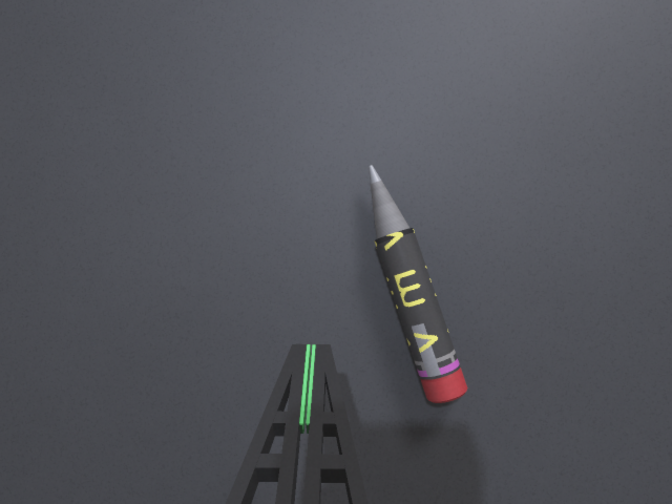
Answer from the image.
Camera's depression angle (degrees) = 85
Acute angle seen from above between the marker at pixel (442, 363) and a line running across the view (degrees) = 72
